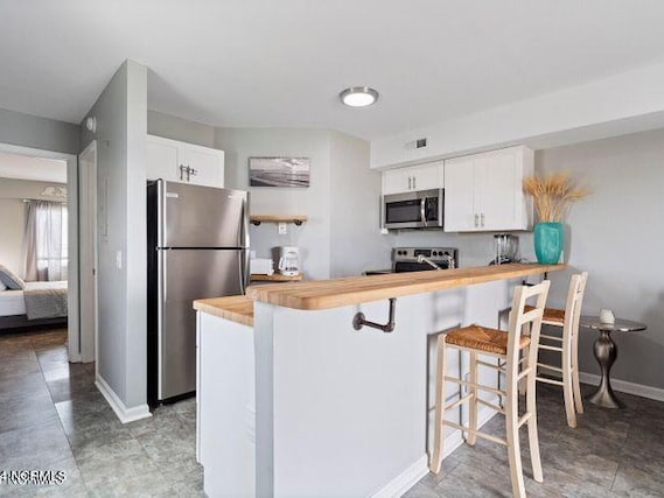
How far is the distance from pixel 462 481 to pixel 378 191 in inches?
123

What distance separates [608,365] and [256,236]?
3187mm

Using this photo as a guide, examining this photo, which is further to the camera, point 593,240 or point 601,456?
point 593,240

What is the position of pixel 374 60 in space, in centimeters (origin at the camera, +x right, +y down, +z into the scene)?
(27, -123, 240)

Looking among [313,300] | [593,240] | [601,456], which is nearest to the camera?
[313,300]

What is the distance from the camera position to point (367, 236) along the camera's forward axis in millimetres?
4192

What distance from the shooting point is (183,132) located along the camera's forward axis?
349 cm

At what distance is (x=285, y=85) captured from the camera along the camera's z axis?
2788 mm

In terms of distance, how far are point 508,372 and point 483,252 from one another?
230 centimetres

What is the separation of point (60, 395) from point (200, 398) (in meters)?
1.95

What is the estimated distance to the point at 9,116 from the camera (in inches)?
132

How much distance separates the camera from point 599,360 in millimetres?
2740

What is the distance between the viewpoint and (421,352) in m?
1.89

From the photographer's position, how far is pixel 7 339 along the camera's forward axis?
4.61 m

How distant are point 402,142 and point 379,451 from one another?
3083 millimetres

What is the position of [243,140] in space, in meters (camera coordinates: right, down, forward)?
(-0.91, -1.11, 3.78)

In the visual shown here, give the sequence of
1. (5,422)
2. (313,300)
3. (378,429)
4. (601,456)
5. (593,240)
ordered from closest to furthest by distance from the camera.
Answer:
(313,300), (378,429), (601,456), (5,422), (593,240)

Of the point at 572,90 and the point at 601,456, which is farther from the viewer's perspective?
the point at 572,90

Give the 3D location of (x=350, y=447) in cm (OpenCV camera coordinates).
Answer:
(8, 81, 151)

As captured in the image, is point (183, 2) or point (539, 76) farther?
point (539, 76)

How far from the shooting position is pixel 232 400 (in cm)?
150

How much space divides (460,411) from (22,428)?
8.98 feet

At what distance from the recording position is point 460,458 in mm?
2002
